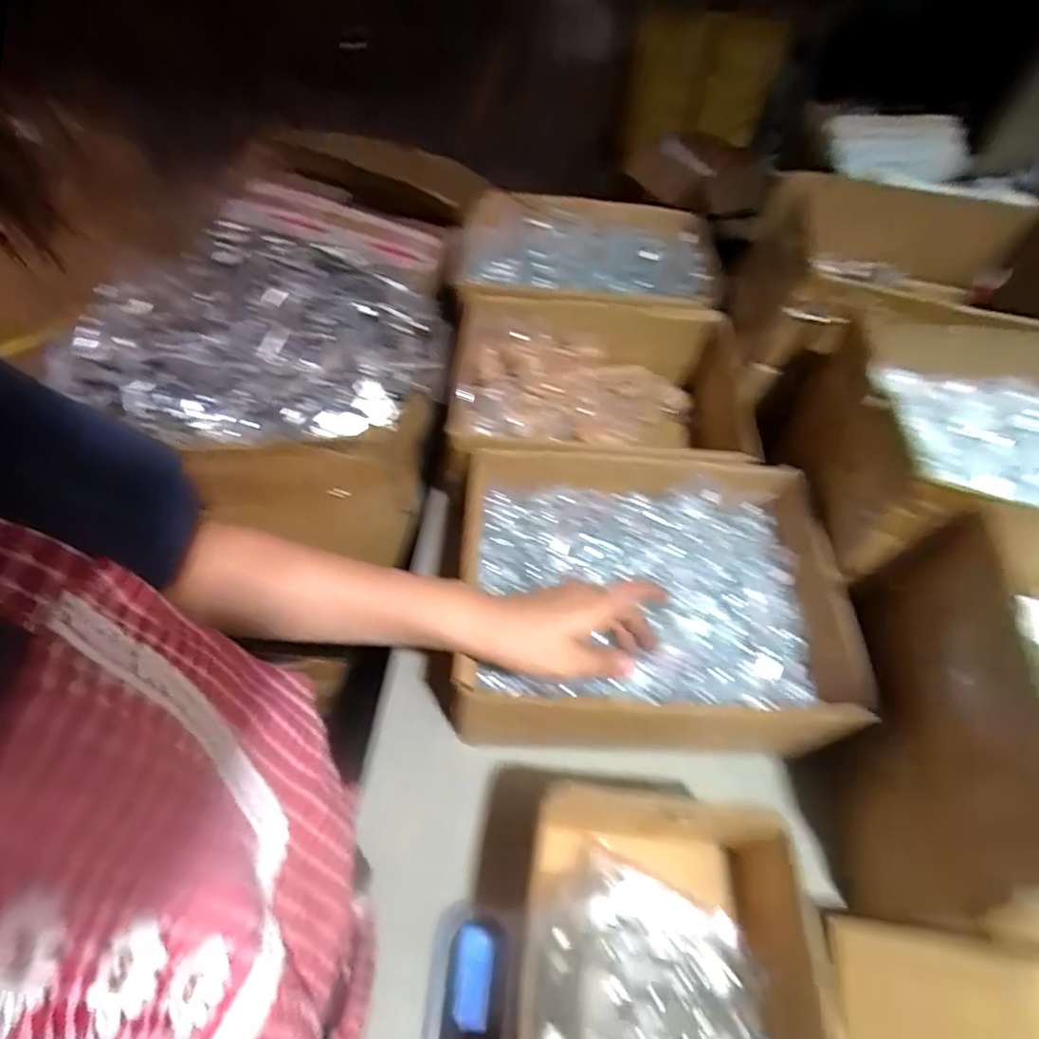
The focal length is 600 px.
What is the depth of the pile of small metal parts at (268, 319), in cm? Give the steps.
Edges: (92, 298), (436, 391)
Actual span: about 41.9 cm
Span in the image = sqrt((436 - 92)^2 + (391 - 298)^2) = 356 px
Distance from the camera = focal length * actual span / span in the image = 600 * 41.9 / 356 = 70.6 cm
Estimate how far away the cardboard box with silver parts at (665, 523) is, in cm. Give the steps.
Edges: (444, 672), (871, 669)
Actual span: about 37.9 cm
Span in the image = sqrt((871 - 444)^2 + (672 - 669)^2) = 427 px
Distance from the camera = focal length * actual span / span in the image = 600 * 37.9 / 427 = 53.3 cm
